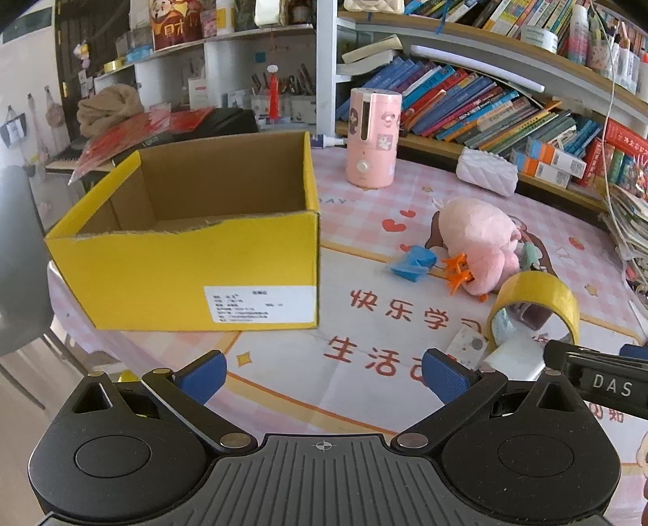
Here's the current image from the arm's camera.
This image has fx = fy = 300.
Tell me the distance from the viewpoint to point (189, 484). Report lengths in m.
Approx. 0.044 metres.
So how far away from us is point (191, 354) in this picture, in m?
Approx. 0.239 metres.
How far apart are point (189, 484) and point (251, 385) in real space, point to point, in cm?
Approx. 18.8 centimetres.
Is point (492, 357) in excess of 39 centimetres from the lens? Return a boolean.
False
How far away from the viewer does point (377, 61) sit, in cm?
Approx. 52.9 centimetres.
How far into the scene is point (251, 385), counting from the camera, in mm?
Approx. 223 millimetres.
